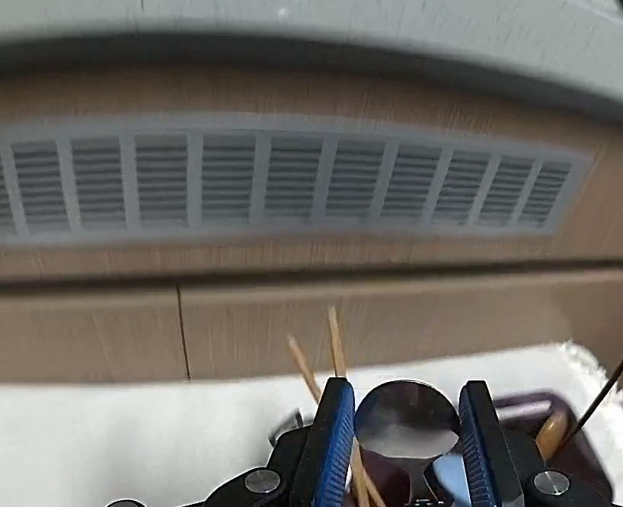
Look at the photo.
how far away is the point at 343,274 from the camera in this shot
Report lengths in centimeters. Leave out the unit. 34.4
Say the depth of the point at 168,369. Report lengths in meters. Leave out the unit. 0.354
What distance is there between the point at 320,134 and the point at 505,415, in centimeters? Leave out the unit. 19.7
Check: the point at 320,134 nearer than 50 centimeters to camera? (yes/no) yes
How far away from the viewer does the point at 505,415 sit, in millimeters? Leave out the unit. 253
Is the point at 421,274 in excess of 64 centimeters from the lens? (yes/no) no
